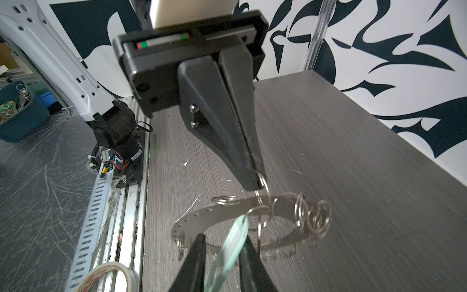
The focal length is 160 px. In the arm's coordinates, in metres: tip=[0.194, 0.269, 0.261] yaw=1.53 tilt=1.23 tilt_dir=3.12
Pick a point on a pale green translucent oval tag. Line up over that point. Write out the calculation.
Pale green translucent oval tag: pixel (236, 233)
Going straight down, the gripper lands at: (221, 240)
Error right in the picture ~ 0.009 m
Error up in the picture ~ 0.000 m
Picture right, in the arm's axes = (cos(yaw), sin(yaw)) = (cos(1.53), sin(1.53)) = (0.041, 0.999)
Picture up, in the arm's axes = (-sin(yaw), cos(yaw)) = (-0.999, 0.041)
Move = error right * picture right + error up * picture up = 0.009 * (0.041, 0.999) + 0.000 * (-0.999, 0.041) = (0.000, 0.009) m
Goal = tip + move = (0.194, 0.269) + (0.000, 0.009) = (0.194, 0.278) m
Length of the move = sqrt(0.000**2 + 0.009**2) = 0.009 m
Lined up already (within 0.02 m)? 0.009 < 0.02, so yes
